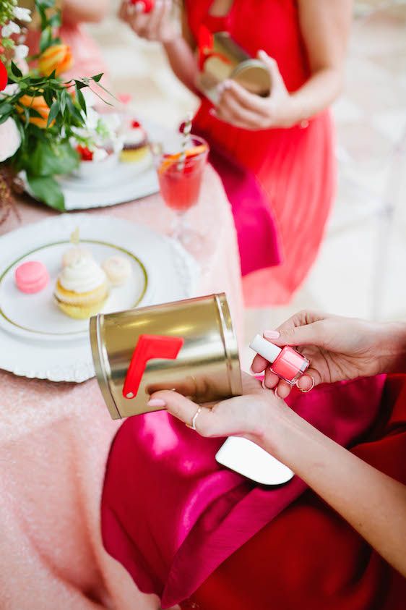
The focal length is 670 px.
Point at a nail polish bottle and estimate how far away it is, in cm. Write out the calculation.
Location: (281, 359)
Edge pixels: (253, 340), (303, 373)
Size in the image = √((303 − 253)² + (373 − 340)²) = 60 px
Real size ≈ 7.0 cm
Depth = focal length × real size / size in the image = 670 × 7.0 / 60 = 78.2 cm
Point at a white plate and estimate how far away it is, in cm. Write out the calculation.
Location: (116, 177)
Edge pixels: (31, 195), (178, 145)
Size in the image = √((178 − 31)² + (195 − 145)²) = 155 px
Real size ≈ 25.2 cm
Depth = focal length × real size / size in the image = 670 × 25.2 / 155 = 108.9 cm
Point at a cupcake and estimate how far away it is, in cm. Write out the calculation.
Location: (81, 289)
Edge pixels: (74, 317), (88, 257)
Size in the image = √((88 − 74)² + (317 − 257)²) = 62 px
Real size ≈ 7.8 cm
Depth = focal length × real size / size in the image = 670 × 7.8 / 62 = 84.3 cm
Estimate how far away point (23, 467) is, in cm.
79.8
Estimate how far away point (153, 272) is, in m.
0.916
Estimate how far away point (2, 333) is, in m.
0.829
